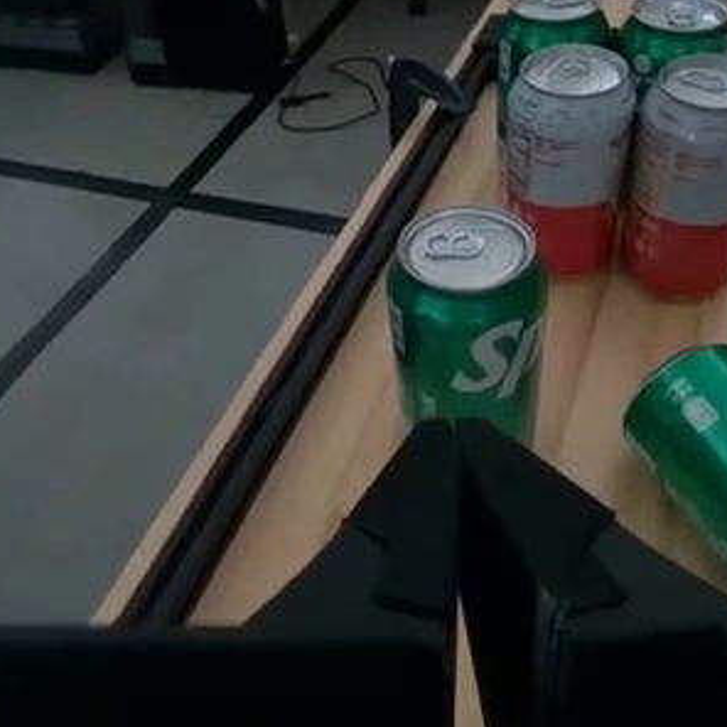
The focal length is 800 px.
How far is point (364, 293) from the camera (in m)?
0.478
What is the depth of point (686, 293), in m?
0.444
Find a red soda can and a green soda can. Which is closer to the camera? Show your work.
Red soda can: pixel (573, 94), depth ≈ 39.3 cm
Green soda can: pixel (684, 18), depth ≈ 43.5 cm
Depths: 39.3 < 43.5
Closer to the camera: red soda can
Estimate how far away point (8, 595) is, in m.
1.300
